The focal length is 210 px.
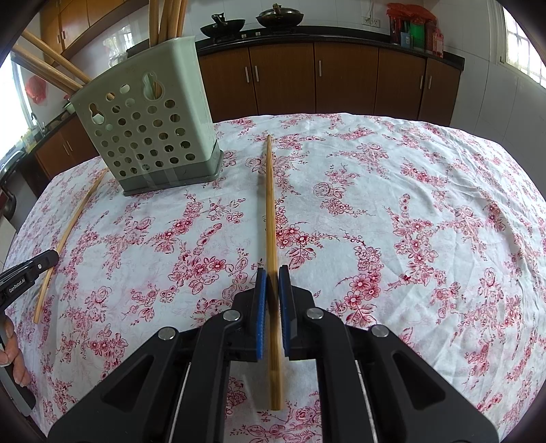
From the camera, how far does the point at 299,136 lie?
0.803ft

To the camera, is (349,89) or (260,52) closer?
(260,52)

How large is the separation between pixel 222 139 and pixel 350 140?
0.536 ft

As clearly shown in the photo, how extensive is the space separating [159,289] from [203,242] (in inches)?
1.95

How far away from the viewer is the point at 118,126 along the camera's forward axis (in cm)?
14.3

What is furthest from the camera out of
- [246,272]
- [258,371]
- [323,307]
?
[246,272]

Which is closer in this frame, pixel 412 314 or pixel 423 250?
pixel 412 314

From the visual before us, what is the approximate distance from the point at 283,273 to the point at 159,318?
0.09m

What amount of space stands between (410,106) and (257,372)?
1656 mm

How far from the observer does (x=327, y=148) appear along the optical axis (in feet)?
0.73

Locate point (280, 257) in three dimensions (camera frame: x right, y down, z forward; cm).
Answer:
(0.5, 2.4, 14.0)

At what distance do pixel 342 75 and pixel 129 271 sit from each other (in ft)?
4.54

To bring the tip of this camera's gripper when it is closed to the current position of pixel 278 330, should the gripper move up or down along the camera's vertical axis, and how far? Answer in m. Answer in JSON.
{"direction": "down", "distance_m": 0.025}

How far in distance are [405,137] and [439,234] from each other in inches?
7.06

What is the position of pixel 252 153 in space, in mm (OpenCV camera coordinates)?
(-23, -76, 228)

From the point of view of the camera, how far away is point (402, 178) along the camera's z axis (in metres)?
0.18

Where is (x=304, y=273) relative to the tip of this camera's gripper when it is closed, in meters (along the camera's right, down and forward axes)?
(0.019, -0.004, 0.001)

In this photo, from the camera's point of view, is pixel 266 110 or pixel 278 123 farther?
pixel 266 110

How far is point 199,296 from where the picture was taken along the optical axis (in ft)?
0.41

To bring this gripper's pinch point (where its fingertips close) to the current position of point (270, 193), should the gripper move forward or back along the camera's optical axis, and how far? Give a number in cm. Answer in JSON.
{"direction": "forward", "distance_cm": 4.6}

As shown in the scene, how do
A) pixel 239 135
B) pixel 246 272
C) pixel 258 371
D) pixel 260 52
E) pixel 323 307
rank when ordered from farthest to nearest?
pixel 260 52
pixel 239 135
pixel 246 272
pixel 323 307
pixel 258 371

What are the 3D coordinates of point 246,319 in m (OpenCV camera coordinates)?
(-0.011, 0.041, 0.080)

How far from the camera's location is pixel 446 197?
0.16 metres

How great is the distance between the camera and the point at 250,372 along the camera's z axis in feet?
0.30

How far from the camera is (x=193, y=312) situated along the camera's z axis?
0.12 m

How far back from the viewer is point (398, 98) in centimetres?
106.0

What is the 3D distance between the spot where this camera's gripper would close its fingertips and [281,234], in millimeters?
35
